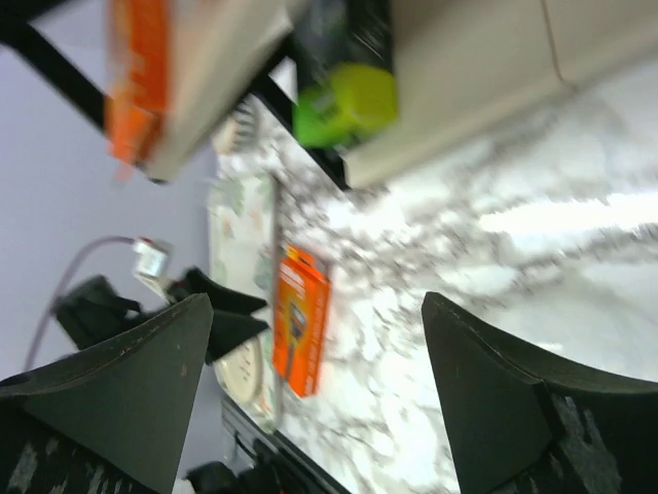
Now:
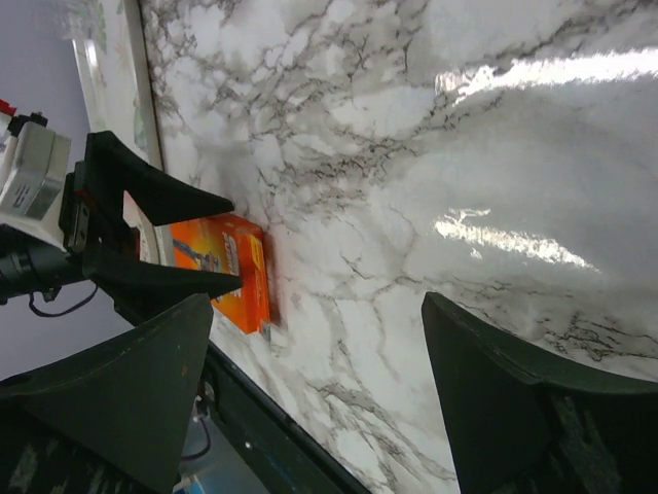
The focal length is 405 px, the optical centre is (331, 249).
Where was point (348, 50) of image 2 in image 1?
[453, 240]
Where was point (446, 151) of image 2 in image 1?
[528, 307]
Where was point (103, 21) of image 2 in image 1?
[241, 195]
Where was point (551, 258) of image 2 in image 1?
hidden
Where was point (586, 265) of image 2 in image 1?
hidden
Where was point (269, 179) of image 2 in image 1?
[385, 318]
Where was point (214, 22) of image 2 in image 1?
[345, 209]
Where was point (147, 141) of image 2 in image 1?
[270, 282]
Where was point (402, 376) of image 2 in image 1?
hidden
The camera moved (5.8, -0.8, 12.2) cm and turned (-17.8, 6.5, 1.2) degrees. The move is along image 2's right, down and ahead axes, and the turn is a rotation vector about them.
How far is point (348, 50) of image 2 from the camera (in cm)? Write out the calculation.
Same point in image 1: (453, 240)
Lens distortion: small
With the camera's turn undone = (453, 240) rotated by (17.8, -6.5, -1.2) degrees = (408, 109)
Parallax in x = 408 − 348 = 60 px
Pixels from centre = 408 − 331 = 77 px
Depth = (focal length × move right − pixels from centre × move ahead) ÷ parallax = (405 × 5.8 − 77 × 12.2) ÷ 60 = (2349 − 939.4) ÷ 60 = 1409.6 ÷ 60 = 23.5 cm
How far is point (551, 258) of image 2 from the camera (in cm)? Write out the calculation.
Same point in image 1: hidden, so can't triangulate
Depth ≈ 16.8 cm
